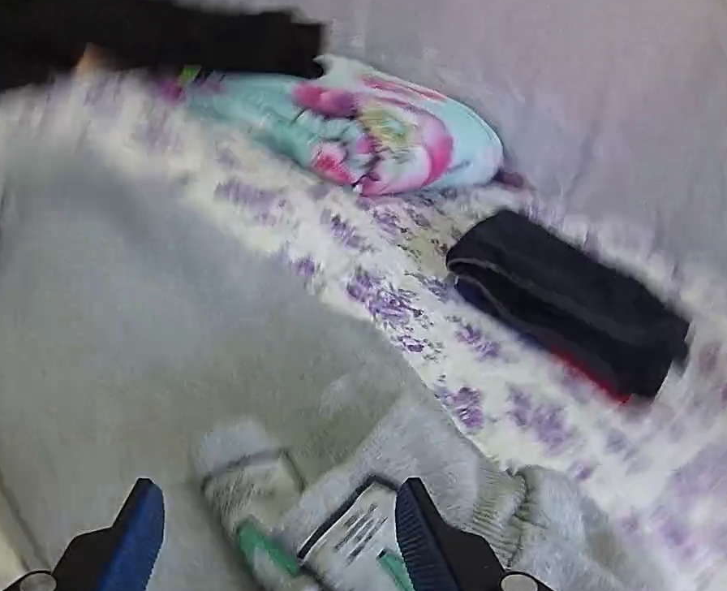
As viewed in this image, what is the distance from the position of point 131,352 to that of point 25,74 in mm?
530

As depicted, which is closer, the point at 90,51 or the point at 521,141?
the point at 90,51

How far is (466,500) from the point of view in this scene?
173 millimetres

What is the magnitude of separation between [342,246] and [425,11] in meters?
0.66

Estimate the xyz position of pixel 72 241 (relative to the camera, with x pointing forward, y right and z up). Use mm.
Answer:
(241, -157, 34)

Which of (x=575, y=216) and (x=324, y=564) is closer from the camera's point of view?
(x=324, y=564)

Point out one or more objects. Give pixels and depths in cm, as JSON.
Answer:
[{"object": "grey pants", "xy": [115, 345], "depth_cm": 22.3}]

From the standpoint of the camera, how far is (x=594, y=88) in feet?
2.50

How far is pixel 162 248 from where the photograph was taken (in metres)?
0.27

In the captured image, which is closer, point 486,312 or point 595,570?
point 595,570

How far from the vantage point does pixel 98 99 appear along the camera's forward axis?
1.805ft

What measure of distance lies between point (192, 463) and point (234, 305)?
0.337 feet

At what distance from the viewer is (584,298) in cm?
45.3

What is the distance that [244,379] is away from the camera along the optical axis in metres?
0.25

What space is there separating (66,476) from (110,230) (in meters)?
0.15

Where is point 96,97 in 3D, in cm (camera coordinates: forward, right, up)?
(55.0, -33.2, 27.1)

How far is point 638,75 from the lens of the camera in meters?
0.72

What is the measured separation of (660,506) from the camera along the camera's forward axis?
344 millimetres
